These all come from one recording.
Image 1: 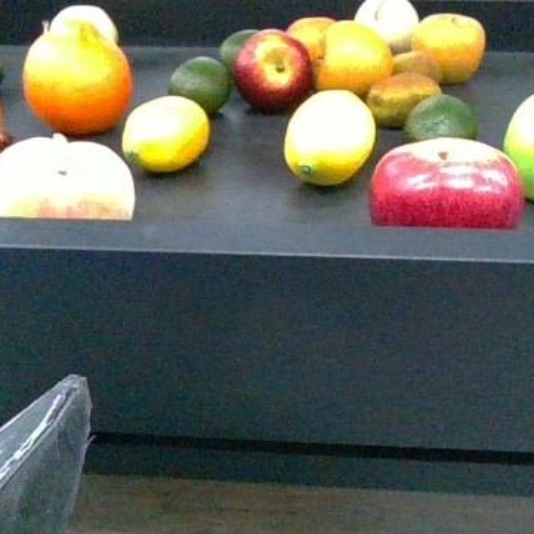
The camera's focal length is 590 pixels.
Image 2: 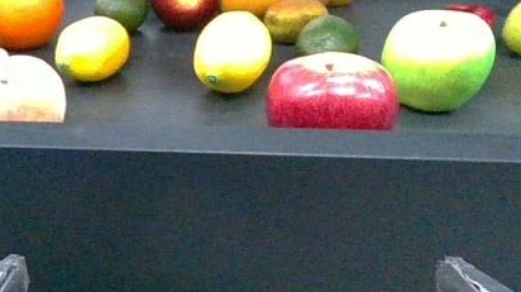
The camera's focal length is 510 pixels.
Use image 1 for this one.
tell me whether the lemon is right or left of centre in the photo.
left
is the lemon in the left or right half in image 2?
left
